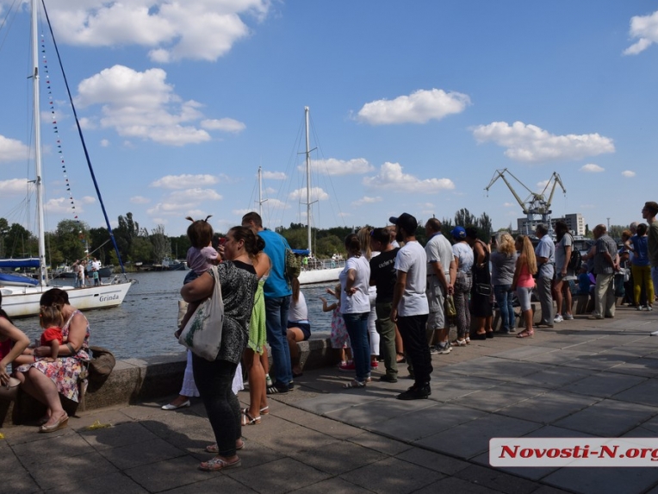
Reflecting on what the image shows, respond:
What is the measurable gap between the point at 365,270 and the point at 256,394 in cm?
194

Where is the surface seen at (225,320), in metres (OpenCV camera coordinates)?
(-0.72, 0.50, 3.80)

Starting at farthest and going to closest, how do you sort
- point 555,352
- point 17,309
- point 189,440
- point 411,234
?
point 17,309
point 555,352
point 411,234
point 189,440

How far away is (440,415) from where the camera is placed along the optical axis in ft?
15.5

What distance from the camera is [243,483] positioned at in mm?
3514

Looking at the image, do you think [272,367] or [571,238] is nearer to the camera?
[272,367]

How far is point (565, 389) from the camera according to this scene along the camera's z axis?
5.42 metres

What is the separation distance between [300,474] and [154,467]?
1.02 metres

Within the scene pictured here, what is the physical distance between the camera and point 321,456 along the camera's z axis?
3.92 metres

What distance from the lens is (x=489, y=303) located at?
27.9 ft

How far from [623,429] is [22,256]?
1950 inches

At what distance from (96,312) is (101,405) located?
30137 millimetres

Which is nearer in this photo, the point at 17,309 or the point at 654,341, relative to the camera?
the point at 654,341

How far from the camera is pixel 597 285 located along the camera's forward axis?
10.2 metres

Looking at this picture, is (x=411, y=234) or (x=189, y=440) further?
(x=411, y=234)

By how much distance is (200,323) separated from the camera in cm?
370

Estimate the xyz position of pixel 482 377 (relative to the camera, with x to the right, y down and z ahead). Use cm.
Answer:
(167, 142, 604)

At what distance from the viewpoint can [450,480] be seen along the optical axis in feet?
11.3

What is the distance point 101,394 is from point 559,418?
13.5 ft

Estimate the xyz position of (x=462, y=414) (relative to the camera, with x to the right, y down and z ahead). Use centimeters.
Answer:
(114, 143, 475)

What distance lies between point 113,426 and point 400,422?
246 cm

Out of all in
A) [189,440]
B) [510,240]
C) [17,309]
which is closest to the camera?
[189,440]

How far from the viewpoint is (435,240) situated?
272 inches
